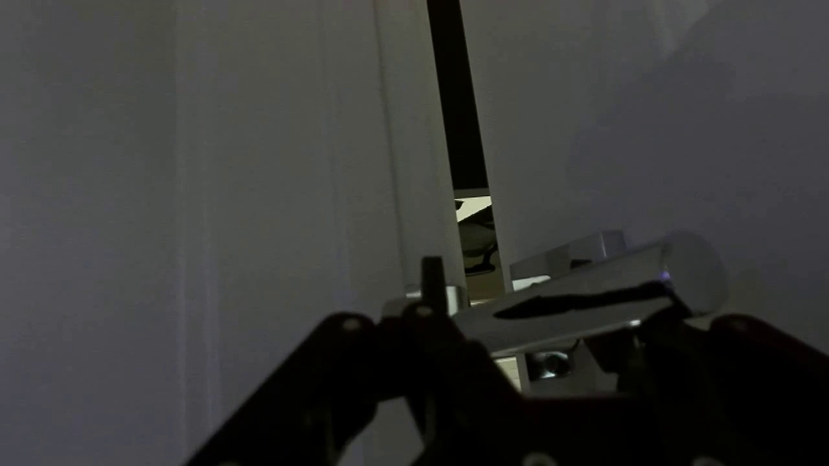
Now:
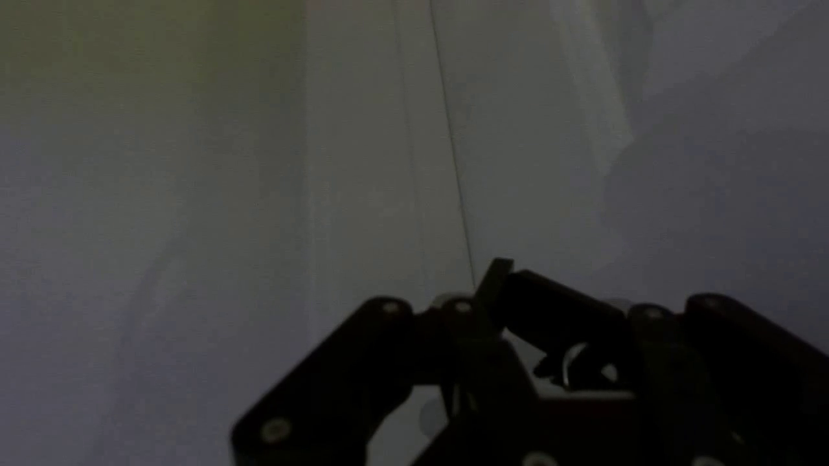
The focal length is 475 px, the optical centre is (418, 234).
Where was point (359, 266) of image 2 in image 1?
[246, 156]
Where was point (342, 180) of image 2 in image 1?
[225, 43]
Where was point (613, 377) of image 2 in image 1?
on the gripper
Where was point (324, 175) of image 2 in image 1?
[199, 34]
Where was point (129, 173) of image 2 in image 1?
out of view
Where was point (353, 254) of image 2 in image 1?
[238, 141]
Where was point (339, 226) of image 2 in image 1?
[218, 103]
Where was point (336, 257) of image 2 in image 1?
[214, 144]
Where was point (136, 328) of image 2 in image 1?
out of view
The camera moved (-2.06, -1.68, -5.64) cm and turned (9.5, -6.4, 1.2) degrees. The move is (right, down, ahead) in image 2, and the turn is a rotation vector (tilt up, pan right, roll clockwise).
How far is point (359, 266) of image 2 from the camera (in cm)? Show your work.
Match in image 1: (246, 156)
Lens distortion: small
Without the rotation = (246, 156) rotated by (-9.5, 6.4, -1.2) degrees = (305, 240)
Disparity in x = 305 − 359 = -54 px
Pixels from centre = 305 − 418 = -113 px
Depth = (focal length × move right − pixels from centre × move ahead) ÷ disparity = (475 × (-2.06) − (-113) × (-5.64)) ÷ (-54) = (-978.5 − 637.32) ÷ (-54) = -1615.82 ÷ (-54) = 29.9 cm
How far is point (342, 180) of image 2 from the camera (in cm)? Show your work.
Match in image 1: (225, 43)
Lens distortion: small
Without the rotation = (225, 43) rotated by (-9.5, 6.4, -1.2) degrees = (289, 138)
Disparity in x = 289 − 342 = -53 px
Pixels from centre = 289 − 418 = -129 px
Depth = (focal length × move right − pixels from centre × move ahead) ÷ disparity = (475 × (-2.06) − (-129) × (-5.64)) ÷ (-53) = (-978.5 − 727.56) ÷ (-53) = -1706.06 ÷ (-53) = 32.2 cm
